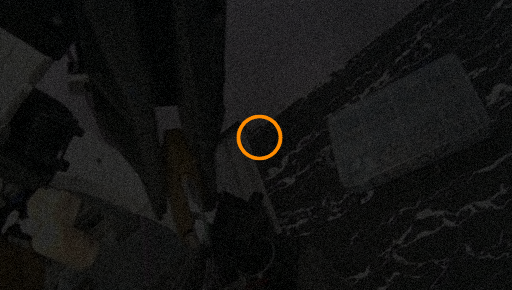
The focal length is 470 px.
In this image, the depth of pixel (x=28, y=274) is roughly 94.8 inches.
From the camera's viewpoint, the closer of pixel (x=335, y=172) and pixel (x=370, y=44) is pixel (x=335, y=172).
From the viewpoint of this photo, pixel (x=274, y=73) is 34.4 inches away.
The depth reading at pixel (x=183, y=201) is 6.6 inches.
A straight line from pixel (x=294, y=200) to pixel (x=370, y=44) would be 12.3 inches long.
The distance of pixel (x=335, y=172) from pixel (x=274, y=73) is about 9.9 inches.
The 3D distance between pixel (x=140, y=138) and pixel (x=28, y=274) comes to 102.5 inches.
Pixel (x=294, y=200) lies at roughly 28.7 inches from the camera.
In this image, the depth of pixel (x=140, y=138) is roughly 7.3 inches.
